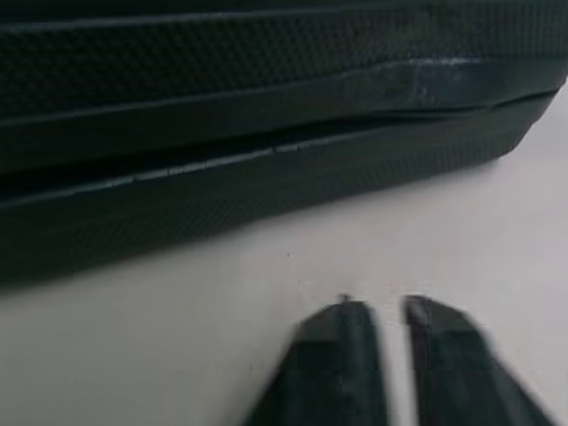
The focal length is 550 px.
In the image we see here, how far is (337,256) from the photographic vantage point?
124 mm

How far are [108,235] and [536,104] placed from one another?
0.100m

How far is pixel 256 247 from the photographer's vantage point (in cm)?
12.2

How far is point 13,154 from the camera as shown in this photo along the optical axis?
8.3cm

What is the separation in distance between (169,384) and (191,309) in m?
0.016

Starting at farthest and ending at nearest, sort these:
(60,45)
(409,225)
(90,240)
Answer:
(409,225) > (90,240) > (60,45)

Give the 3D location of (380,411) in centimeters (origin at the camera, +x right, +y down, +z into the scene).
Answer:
(1.2, 2.5, 6.6)

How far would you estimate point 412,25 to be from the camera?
9.6 centimetres

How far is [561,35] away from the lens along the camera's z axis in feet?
0.373

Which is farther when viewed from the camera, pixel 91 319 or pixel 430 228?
pixel 430 228

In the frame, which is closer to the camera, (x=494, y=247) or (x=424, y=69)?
(x=424, y=69)

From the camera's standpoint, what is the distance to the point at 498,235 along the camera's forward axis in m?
0.135

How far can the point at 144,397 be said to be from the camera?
99mm

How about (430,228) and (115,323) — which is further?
(430,228)

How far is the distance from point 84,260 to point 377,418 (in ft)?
0.210

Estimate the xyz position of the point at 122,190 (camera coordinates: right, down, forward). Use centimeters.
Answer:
(-2.7, -0.3, 9.5)

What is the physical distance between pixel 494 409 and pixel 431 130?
6.8cm

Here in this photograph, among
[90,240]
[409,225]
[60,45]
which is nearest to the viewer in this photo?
[60,45]

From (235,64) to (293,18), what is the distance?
11mm

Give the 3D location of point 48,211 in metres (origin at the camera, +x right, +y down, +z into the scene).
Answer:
(-0.038, 0.000, 0.092)

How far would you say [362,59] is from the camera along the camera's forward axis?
96 millimetres

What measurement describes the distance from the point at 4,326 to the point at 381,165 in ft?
0.265

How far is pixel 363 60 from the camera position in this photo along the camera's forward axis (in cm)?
9.6
